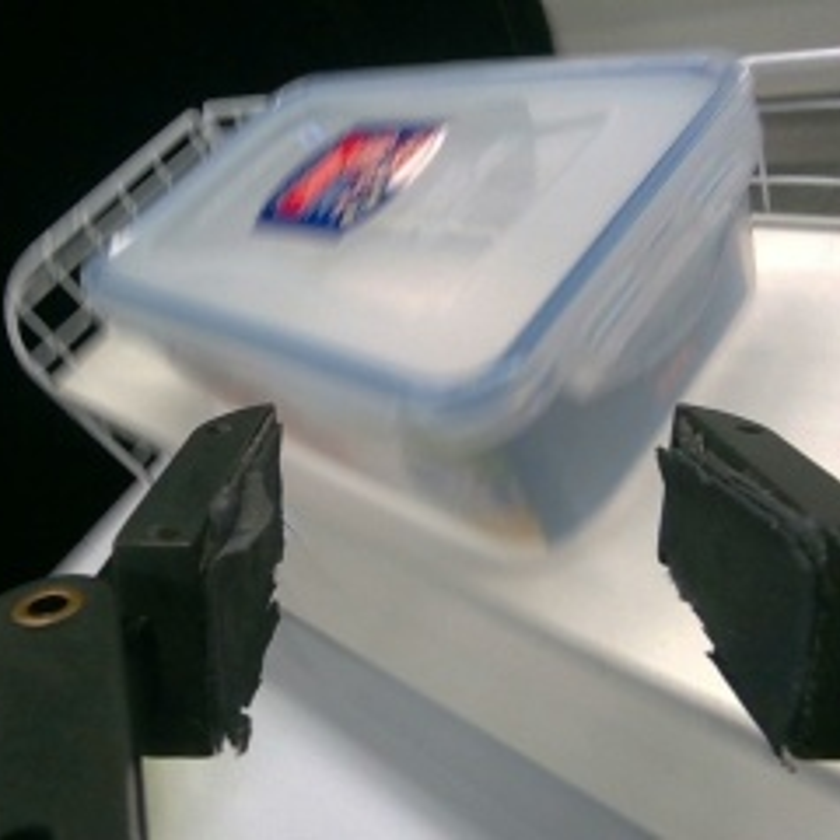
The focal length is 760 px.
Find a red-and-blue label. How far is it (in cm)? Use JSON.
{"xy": [351, 180], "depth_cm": 22.0}
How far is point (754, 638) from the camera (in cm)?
8.4
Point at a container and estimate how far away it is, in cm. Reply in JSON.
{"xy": [439, 267], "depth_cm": 17.5}
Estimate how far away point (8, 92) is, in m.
0.998
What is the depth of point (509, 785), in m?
0.360
